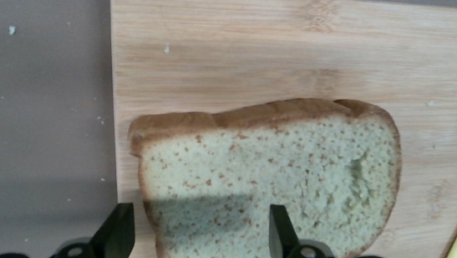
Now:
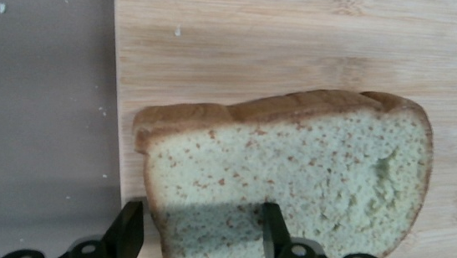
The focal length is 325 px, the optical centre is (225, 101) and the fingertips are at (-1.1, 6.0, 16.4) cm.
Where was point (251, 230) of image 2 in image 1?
[237, 228]
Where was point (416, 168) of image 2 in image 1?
[387, 168]
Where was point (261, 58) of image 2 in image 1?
[242, 70]
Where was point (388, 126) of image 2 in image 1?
[358, 130]
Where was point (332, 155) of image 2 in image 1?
[308, 157]
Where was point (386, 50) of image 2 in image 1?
[355, 62]
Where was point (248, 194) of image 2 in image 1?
[233, 194]
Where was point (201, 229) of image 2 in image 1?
[191, 227]
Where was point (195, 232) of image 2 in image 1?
[185, 230]
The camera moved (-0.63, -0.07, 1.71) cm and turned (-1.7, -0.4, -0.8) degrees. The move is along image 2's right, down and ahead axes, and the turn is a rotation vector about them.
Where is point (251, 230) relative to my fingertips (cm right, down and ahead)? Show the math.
In image 1: (237, 228)
Lens distortion: small
Without the rotation = (237, 228) rotated by (1.7, 0.4, 0.8) degrees = (237, 217)
Disparity in x = 237 − 251 = -14 px
Pixels from centre = 237 − 225 = 12 px
Depth = (focal length × move right − pixels from centre × move ahead) ÷ disparity = (325 × (-0.63) − 12 × 1.71) ÷ (-14) = (-204.75 − 20.52) ÷ (-14) = -225.27 ÷ (-14) = 16.1 cm
Right of the camera = (x − centre x) × depth ÷ focal length = (251 − 225) × 16.1 ÷ 325 = 1.3 cm
Down from the camera = (y − centre y) × depth ÷ focal length = (230 − 101) × 16.1 ÷ 325 = 6.4 cm
From the fingertips = (right, down, depth) − fingertips = (1.3, 6.4, 16.1) − (-1.1, 6.0, 16.4) = (2.4, 0.4, -0.3) cm
If I closed now, would that point be between the fingertips? maybe
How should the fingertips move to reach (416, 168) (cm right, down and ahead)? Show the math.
In image 1: (387, 168)
Lens distortion: small
Without the rotation = (387, 168) rotated by (1.7, 0.4, 0.8) degrees = (388, 160)
Disparity in x = 388 − 416 = -28 px
Pixels from centre = 388 − 225 = 163 px
Depth = (focal length × move right − pixels from centre × move ahead) ÷ disparity = (325 × (-0.63) − 163 × 1.71) ÷ (-28) = (-204.75 − 278.73) ÷ (-28) = -483.48 ÷ (-28) = 17.3 cm
Right of the camera = (x − centre x) × depth ÷ focal length = (416 − 225) × 17.3 ÷ 325 = 10.2 cm
Down from the camera = (y − centre y) × depth ÷ focal length = (168 − 101) × 17.3 ÷ 325 = 3.6 cm
From the fingertips = (right, down, depth) − fingertips = (10.2, 3.6, 17.3) − (-1.1, 6.0, 16.4) = (11.3, -2.4, 0.9) cm
If I closed now, would that point be between the fingertips? no
